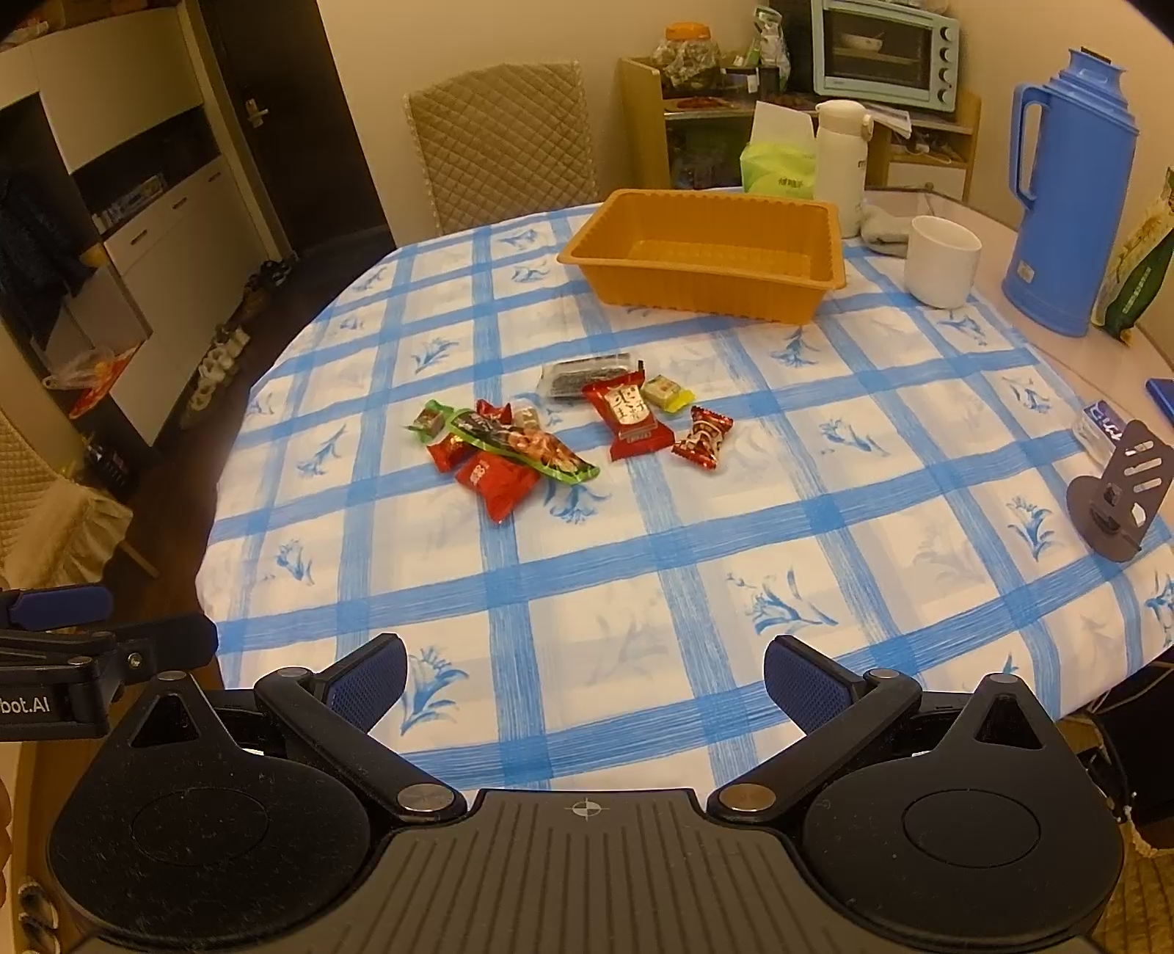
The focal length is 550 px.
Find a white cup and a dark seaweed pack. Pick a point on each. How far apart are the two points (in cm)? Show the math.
White cup: at (941, 263), depth ≈ 44.0 cm
Dark seaweed pack: at (584, 375), depth ≈ 44.6 cm
Offset across the image ≈ 39.6 cm
Depth offset = 44.6 − 44.0 = 0.6 cm
Straight-line distance = √(offset across the image² + depth offset²) = √(39.6² + 0.6²) = 39.6 cm
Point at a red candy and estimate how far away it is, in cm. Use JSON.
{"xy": [703, 437], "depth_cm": 39.2}
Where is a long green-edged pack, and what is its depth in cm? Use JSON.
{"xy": [525, 442], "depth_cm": 38.9}
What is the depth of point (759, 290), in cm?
46.2
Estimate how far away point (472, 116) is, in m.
1.05
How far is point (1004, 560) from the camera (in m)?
0.31
